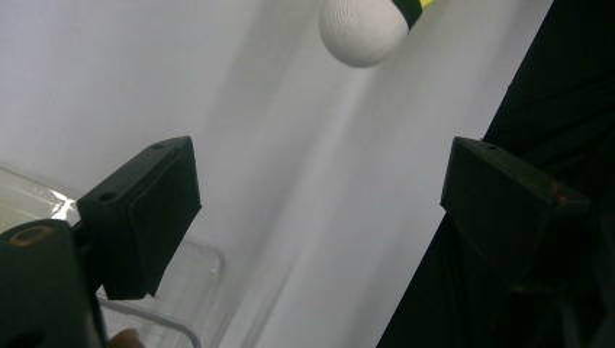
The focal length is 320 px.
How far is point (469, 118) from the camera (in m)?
0.196
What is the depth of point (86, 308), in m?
0.051
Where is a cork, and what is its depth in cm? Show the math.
Pixel: (363, 28)
Opposite edges: (321, 34), (406, 34)
Apparent size = 406 - 321 = 85 px
Physical size ≈ 2.5 cm
Depth = focal length × physical size / apparent size = 320 × 2.5 / 85 = 9.4 cm
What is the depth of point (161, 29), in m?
0.164
